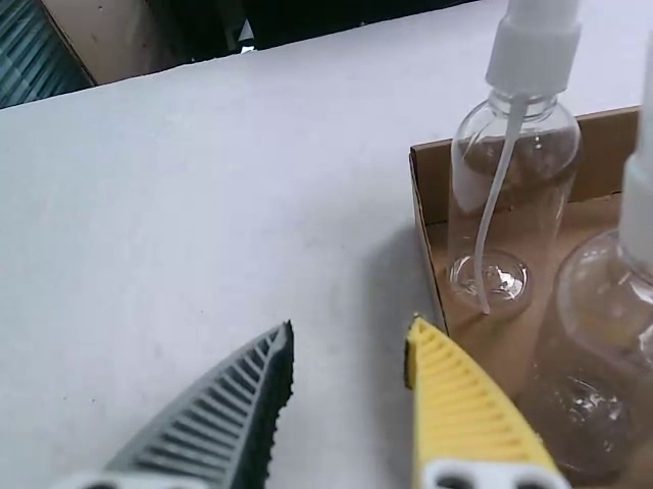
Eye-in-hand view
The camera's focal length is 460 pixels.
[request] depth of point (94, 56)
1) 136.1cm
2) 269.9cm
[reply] 1
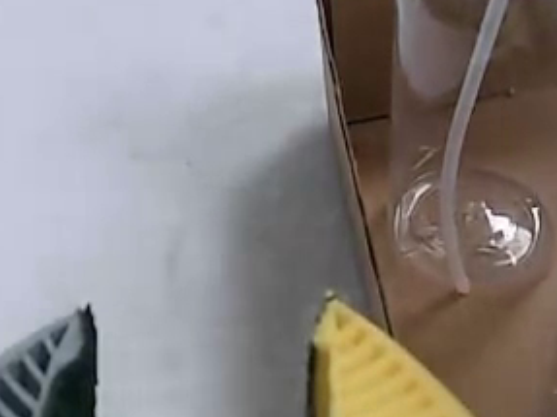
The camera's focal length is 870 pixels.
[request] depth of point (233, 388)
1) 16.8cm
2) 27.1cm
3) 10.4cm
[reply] 2
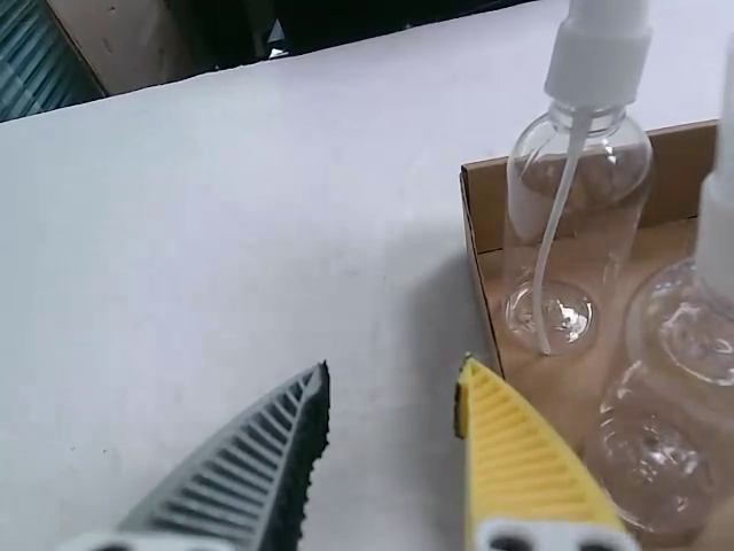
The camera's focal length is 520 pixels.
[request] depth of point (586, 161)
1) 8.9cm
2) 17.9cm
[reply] 2
